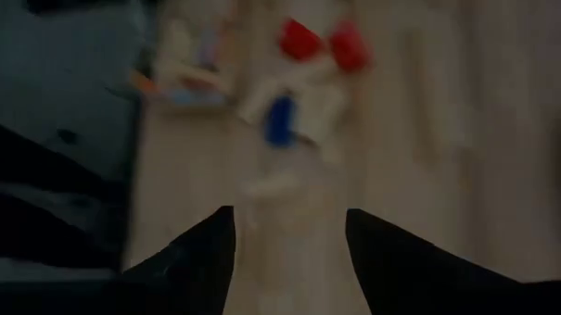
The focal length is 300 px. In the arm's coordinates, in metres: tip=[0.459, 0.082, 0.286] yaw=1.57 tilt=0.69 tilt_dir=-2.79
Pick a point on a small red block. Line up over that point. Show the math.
Small red block: at (299, 42)
Spot straight below the gripper: (336, 243)
Gap right in the picture ≈ -0.032 m
Gap up in the picture ≈ 0.278 m
Picture right, in the arm's axes = (cos(yaw), sin(yaw)) = (cos(1.57), sin(1.57)) = (0.001, 1.000)
Picture up, in the arm's axes = (-sin(yaw), cos(yaw)) = (-1.000, 0.001)
Move = gap right * picture right + gap up * picture up = -0.032 * (0.001, 1.000) + 0.278 * (-1.000, 0.001) = (-0.278, -0.032) m
New position = tip + move = (0.459, 0.082) + (-0.278, -0.032) = (0.181, 0.050) m
Distance to move = sqrt((-0.278)^2 + (-0.032)^2) = 0.280 m
Lined up already (within 0.02 m)? 0.280 >= 0.02, so no
